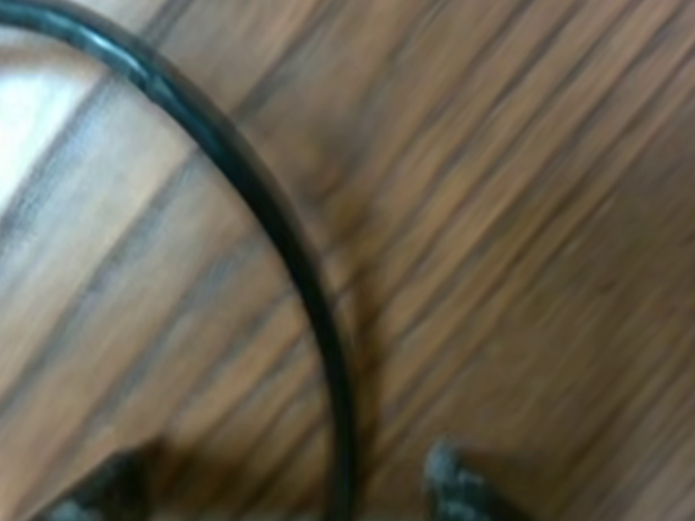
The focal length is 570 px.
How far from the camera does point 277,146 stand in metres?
0.09

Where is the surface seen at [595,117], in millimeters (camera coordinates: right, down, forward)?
(37, -21, 89)

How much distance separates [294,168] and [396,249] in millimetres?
20

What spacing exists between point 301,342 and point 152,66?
47 millimetres

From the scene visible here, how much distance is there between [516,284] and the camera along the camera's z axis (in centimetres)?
9.2

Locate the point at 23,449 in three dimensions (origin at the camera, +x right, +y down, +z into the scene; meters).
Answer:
(-0.055, 0.032, 0.090)

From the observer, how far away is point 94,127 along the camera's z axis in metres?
0.08

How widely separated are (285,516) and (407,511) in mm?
21

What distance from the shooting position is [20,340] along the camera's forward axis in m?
0.09

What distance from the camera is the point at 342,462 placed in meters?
0.09

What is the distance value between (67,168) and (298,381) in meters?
0.05

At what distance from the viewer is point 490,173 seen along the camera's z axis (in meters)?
0.09

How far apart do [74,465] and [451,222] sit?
74 mm

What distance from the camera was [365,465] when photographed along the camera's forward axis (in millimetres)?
95

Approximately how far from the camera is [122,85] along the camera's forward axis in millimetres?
83

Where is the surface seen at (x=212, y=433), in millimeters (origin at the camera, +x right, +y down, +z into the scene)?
(-23, 29, 92)

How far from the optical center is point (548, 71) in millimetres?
88

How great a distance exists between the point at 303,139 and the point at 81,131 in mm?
34
